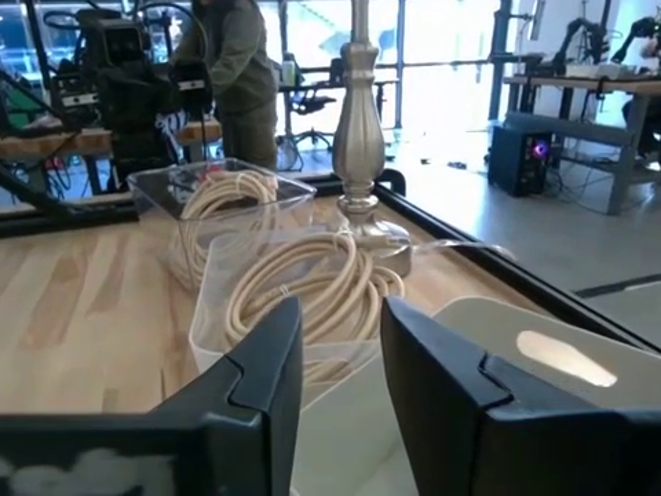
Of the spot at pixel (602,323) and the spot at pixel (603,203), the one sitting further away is the spot at pixel (603,203).
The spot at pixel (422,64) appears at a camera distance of 469.5 cm.
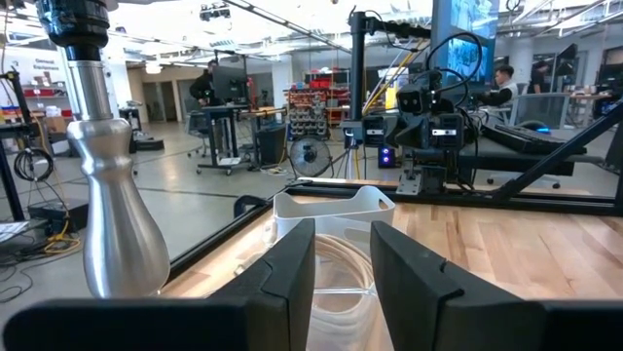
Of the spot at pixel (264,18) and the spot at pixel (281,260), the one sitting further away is the spot at pixel (264,18).
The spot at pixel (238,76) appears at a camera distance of 407.9 cm.
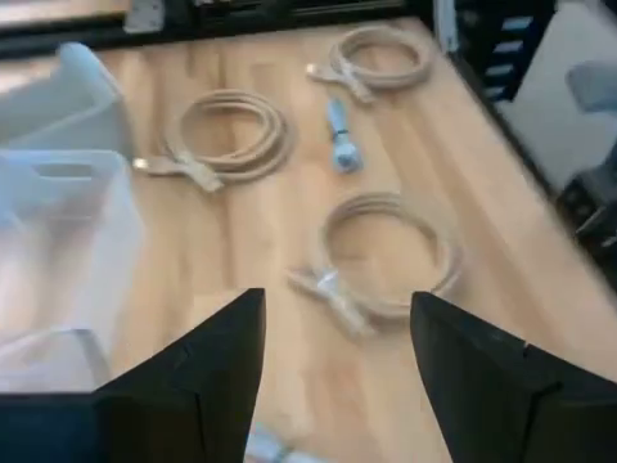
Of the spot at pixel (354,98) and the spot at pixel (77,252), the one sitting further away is the spot at pixel (354,98).
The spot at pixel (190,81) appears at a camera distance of 56.4 cm.
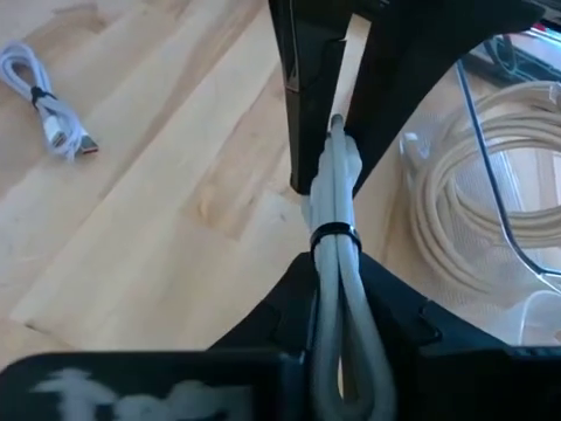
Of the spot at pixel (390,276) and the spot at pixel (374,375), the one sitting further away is the spot at pixel (390,276).
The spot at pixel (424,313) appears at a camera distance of 7.0 cm.
